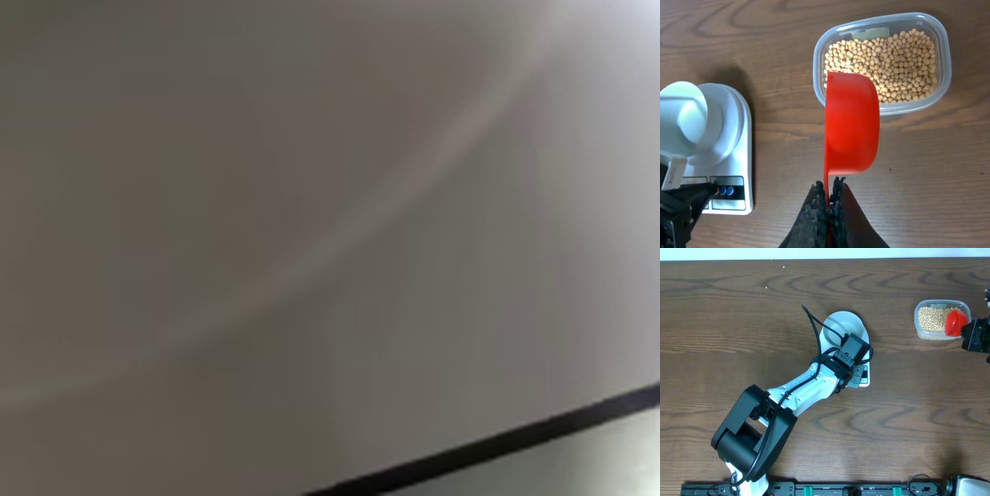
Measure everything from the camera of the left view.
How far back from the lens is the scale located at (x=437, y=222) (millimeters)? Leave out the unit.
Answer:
91
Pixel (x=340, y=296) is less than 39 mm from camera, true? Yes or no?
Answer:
No.
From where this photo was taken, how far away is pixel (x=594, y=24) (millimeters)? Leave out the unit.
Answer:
91
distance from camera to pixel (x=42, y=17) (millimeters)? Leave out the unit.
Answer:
84
